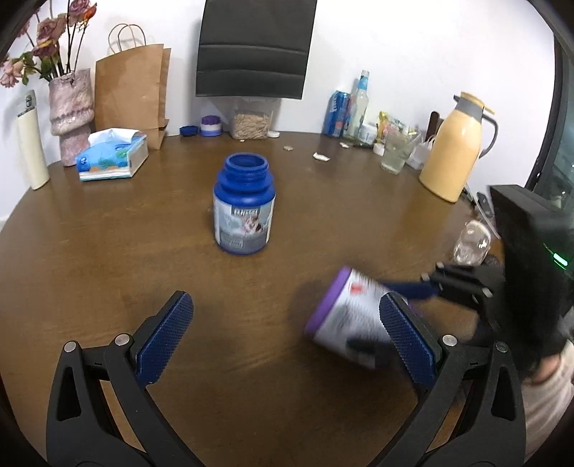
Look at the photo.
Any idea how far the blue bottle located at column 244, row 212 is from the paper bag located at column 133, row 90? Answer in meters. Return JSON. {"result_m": 0.453}
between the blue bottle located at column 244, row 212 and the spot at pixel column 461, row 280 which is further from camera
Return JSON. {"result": "blue bottle located at column 244, row 212"}
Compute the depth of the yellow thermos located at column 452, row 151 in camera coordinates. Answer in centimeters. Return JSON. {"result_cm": 42.5}
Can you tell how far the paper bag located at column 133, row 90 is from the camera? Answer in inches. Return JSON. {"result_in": 13.4}
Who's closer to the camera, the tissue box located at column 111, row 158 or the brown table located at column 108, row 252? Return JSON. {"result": "brown table"}
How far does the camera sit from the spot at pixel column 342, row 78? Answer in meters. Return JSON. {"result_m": 0.594}
